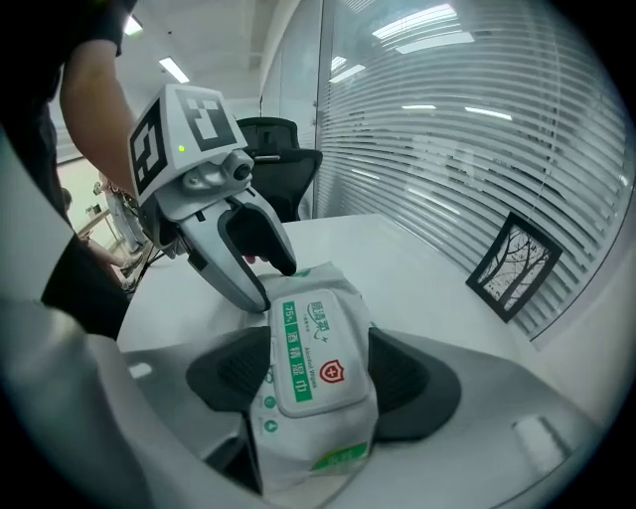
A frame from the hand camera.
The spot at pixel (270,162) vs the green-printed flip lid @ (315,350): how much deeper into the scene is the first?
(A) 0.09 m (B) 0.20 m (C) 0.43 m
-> (C) 0.43 m
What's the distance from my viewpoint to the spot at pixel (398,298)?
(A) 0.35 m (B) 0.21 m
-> (B) 0.21 m
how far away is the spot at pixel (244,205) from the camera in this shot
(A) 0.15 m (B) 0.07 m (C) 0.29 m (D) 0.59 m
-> (A) 0.15 m
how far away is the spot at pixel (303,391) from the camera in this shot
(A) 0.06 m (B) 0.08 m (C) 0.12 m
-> (B) 0.08 m
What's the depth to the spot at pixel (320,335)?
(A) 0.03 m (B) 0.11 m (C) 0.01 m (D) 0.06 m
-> (B) 0.11 m
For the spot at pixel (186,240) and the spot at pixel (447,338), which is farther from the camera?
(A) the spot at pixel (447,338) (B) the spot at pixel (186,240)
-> (A) the spot at pixel (447,338)
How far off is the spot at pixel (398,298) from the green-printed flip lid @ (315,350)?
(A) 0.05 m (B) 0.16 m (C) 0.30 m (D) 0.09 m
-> (B) 0.16 m
